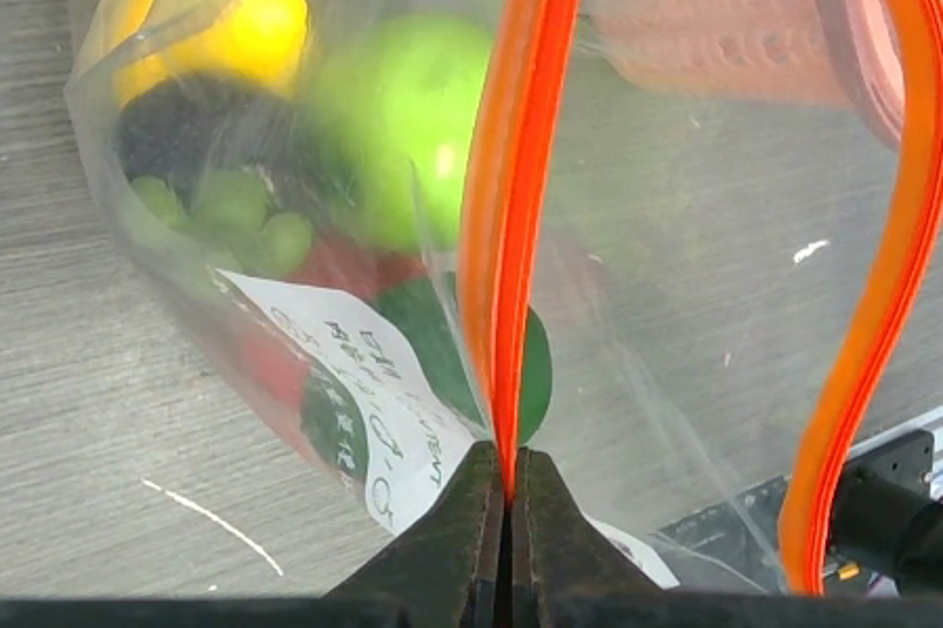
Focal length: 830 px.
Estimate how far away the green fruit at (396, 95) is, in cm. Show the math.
True span ≈ 7.1 cm
Edge pixels: (370, 244), (411, 14)
Span in the image = √((411 − 370)² + (244 − 14)²) = 234 px
Distance from the camera = focal length × true span ÷ span in the image = 830 × 7.1 ÷ 234 = 25.2 cm
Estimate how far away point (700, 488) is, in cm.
51.8
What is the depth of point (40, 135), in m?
0.288
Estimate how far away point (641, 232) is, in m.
0.443
